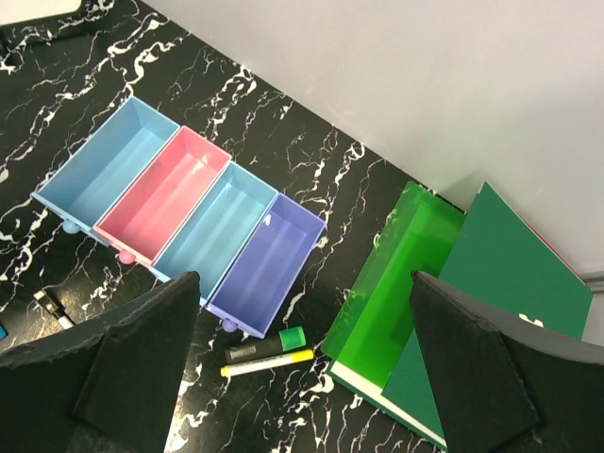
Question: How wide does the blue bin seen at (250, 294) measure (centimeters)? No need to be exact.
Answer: Roughly 8 centimeters

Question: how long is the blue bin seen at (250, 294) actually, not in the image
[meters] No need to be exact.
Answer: Roughly 0.18 meters

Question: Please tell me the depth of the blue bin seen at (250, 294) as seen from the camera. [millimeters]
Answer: Roughly 505 millimeters

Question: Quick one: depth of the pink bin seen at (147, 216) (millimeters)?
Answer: Roughly 494 millimeters

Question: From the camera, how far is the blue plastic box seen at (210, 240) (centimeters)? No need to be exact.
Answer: Roughly 51 centimeters

